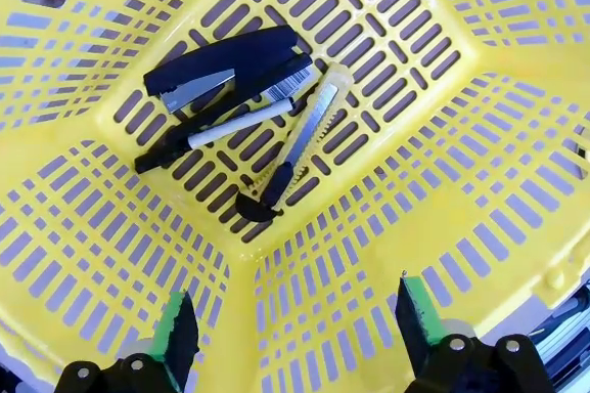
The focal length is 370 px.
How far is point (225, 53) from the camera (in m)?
0.239
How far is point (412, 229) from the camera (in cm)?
20.9
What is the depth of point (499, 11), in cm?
19.3
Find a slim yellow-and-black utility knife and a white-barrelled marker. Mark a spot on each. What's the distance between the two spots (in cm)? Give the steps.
Slim yellow-and-black utility knife: at (299, 148), depth ≈ 28.2 cm
White-barrelled marker: at (239, 122), depth ≈ 27.2 cm
Difference in the image plane ≈ 4.9 cm
Depth difference = 28.2 − 27.2 = 1.0 cm
Distance = √(difference in the image plane² + depth difference²) = √(4.9² + 1.0²) = 5.0 cm
